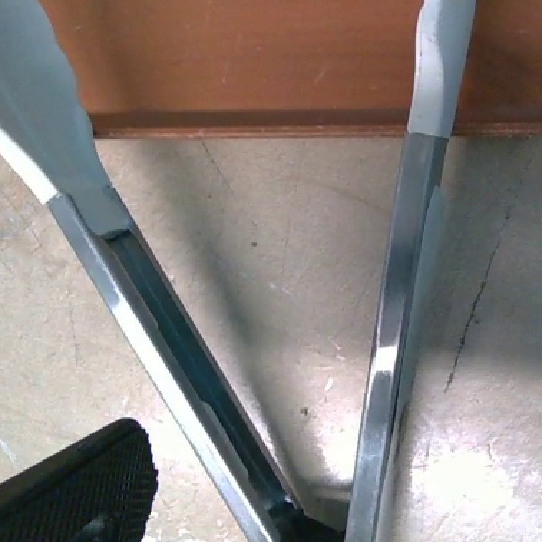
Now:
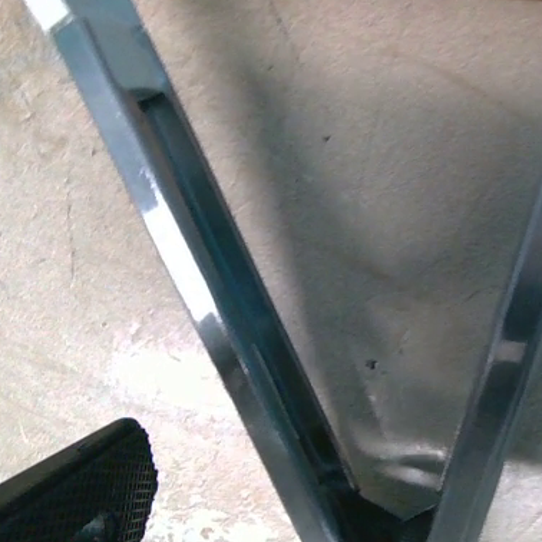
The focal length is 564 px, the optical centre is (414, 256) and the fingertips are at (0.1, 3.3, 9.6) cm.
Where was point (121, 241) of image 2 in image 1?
[111, 334]
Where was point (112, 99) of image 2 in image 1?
[89, 243]
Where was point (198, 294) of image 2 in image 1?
[160, 371]
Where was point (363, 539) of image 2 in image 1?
out of view
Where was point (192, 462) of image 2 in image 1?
[178, 502]
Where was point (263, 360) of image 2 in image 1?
[214, 414]
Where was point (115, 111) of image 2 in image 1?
[91, 251]
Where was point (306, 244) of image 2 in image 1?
[248, 323]
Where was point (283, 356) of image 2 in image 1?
[231, 410]
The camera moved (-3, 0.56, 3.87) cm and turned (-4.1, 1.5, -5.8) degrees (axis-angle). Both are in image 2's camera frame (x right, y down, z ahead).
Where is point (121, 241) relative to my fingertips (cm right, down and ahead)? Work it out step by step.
In image 1: (111, 334)
Lens distortion: small
Corrected for the turn = (111, 334) rotated by (4.1, -1.5, 5.8) degrees = (89, 262)
Disparity in x = 89 - 121 = -32 px
Pixels from centre = 89 - 414 = -325 px
Depth = (focal length * move right - pixels from centre * move ahead) / disparity = (564 * (-3) - (-325) * 3.87) / (-32) = (-1692 - (-1257.75)) / (-32) = -434.25 / (-32) = 13.6 cm
Right of the camera = (x - centre x) * depth / focal length = (121 - 414) * 13.6 / 564 = -7.1 cm
Down from the camera = (y - centre y) * depth / focal length = (241 - 256) * 13.6 / 564 = -0.4 cm
From the fingertips = (right, down, depth) - fingertips = (-7.1, -0.4, 13.6) - (0.1, 3.3, 9.6) = (-7.2, -3.7, 4.0) cm
Between the fingers? no
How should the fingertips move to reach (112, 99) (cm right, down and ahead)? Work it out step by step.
In image 1: (89, 243)
Lens distortion: small
Corrected for the turn = (89, 243) rotated by (4.1, -1.5, 5.8) degrees = (72, 168)
Disparity in y = 168 - 99 = 69 px
Pixels from centre = 168 - 256 = -88 px
Depth = (focal length * move down - pixels from centre * move ahead) / disparity = (564 * 0.56 - (-88) * 3.87) / 69 = (315.84 - (-340.56)) / 69 = 656.4 / 69 = 9.5 cm
Right of the camera = (x - centre x) * depth / focal length = (112 - 414) * 9.5 / 564 = -5.1 cm
Down from the camera = (y - centre y) * depth / focal length = (99 - 256) * 9.5 / 564 = -2.6 cm
From the fingertips = (right, down, depth) - fingertips = (-5.1, -2.6, 9.5) - (0.1, 3.3, 9.6) = (-5.2, -5.9, -0.1) cm
Between the fingers? no
